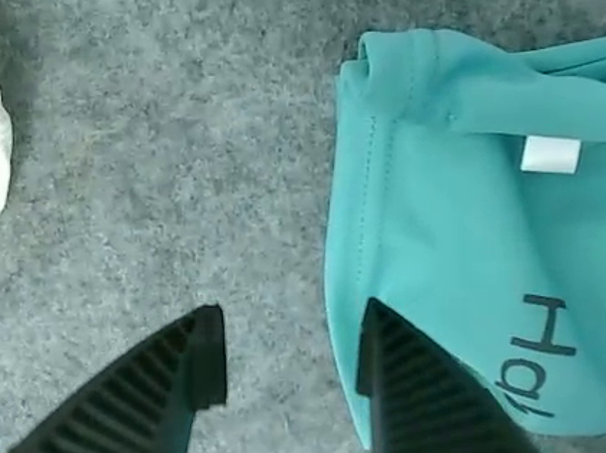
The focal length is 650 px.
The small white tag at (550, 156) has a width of 11mm.
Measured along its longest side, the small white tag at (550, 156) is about 16mm.
